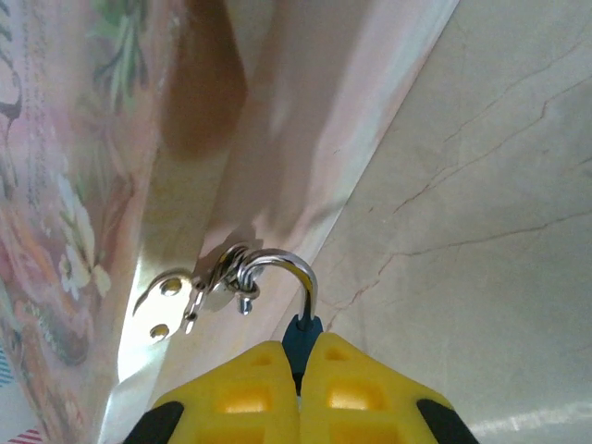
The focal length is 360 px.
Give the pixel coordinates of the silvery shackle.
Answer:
[289,268]

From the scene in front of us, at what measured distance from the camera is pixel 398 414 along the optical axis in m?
0.06

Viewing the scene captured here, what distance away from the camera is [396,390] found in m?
0.07

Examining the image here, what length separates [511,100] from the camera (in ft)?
0.32

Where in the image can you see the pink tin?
(65, 185)

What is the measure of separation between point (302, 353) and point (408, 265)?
5.9 centimetres

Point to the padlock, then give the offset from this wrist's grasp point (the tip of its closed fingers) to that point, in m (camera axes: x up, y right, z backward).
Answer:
(302, 335), offset (0.007, 0.001, 0.001)

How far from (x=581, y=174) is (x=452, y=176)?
0.03 metres

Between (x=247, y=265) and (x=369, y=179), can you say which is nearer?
(x=247, y=265)

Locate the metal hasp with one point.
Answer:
(198,289)

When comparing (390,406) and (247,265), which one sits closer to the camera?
(390,406)

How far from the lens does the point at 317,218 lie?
0.13 meters

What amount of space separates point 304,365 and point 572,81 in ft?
0.30

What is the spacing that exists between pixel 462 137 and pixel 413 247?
3.8 cm

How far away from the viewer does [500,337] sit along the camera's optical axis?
11.0cm

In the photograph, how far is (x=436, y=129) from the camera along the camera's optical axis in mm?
110

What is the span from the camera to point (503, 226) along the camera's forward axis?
104 millimetres

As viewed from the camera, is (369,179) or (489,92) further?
(369,179)

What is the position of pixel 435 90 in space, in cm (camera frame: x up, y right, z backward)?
(4.0, 4.3, -10.8)

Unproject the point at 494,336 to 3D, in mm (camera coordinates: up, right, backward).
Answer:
(-35, 63, -111)

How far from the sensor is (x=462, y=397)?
0.12m
